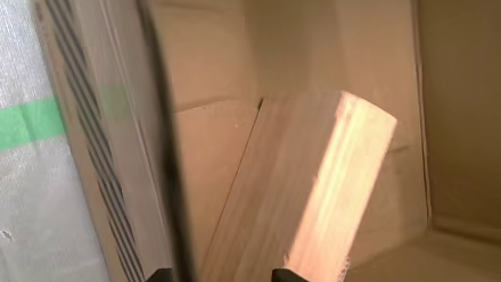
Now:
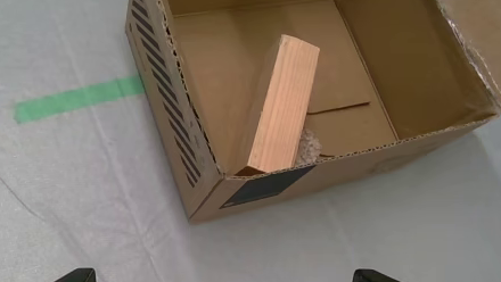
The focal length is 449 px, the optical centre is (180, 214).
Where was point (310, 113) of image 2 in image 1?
hidden
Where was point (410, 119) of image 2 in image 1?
[463, 201]
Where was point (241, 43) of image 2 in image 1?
[251, 44]
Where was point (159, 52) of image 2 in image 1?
[113, 167]
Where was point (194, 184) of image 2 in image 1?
out of view
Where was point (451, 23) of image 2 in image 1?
out of view
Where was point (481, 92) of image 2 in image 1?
out of view
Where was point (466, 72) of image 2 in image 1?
out of view
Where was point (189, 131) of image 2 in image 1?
out of view
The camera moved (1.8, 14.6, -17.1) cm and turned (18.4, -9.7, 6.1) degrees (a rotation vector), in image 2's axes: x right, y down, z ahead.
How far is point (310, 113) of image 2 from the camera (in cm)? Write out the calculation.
In image 1: hidden, so can't triangulate
Depth by eye: about 42.1 cm
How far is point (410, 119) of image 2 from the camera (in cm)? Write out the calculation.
In image 1: (463, 201)
Lens distortion: small
Without the rotation = (463, 201) rotated by (-18.4, 9.7, -6.1) degrees = (601, 317)
Disparity in y = 317 - 119 = 198 px
Pixels from centre = 317 - 214 = 103 px
Depth = (focal length * move down - pixels from centre * move ahead) / disparity = (449 * 14.6 - 103 * (-17.1)) / 198 = (6555.4 - (-1761.3)) / 198 = 8316.7 / 198 = 42.0 cm
